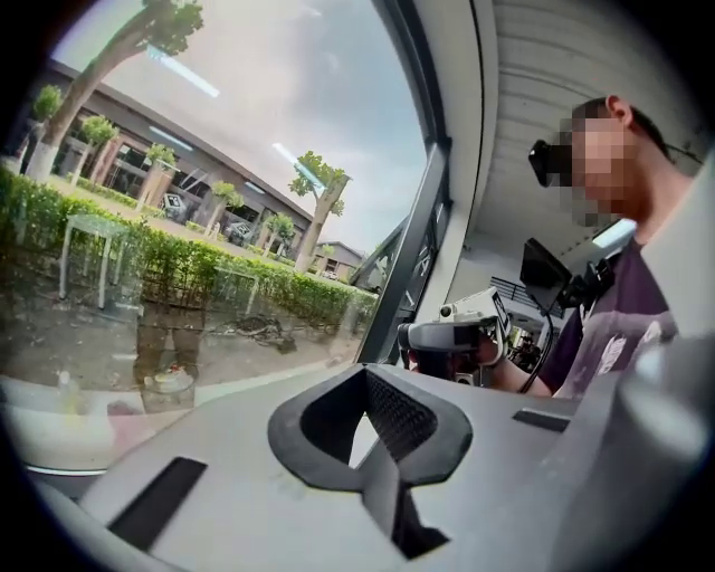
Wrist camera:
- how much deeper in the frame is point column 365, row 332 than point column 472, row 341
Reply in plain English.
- Relative to point column 472, row 341, point column 365, row 332 is further back by 90 centimetres.
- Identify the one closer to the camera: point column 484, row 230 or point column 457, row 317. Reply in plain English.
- Comparing how far point column 484, row 230 and point column 457, row 317 are from the camera, the nearer is point column 457, row 317.
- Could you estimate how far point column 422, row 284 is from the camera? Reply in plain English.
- The camera sees point column 422, row 284 at a depth of 176 centimetres.
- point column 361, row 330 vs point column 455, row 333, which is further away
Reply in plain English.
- Of the two, point column 361, row 330 and point column 455, row 333, the farther is point column 361, row 330.
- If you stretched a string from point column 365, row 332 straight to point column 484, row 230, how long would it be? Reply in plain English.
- A string stretched from point column 365, row 332 to point column 484, row 230 would measure 263 centimetres.
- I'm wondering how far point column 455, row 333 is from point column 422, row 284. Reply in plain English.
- Measured in 3D, the distance from point column 422, row 284 to point column 455, row 333 is 171 centimetres.
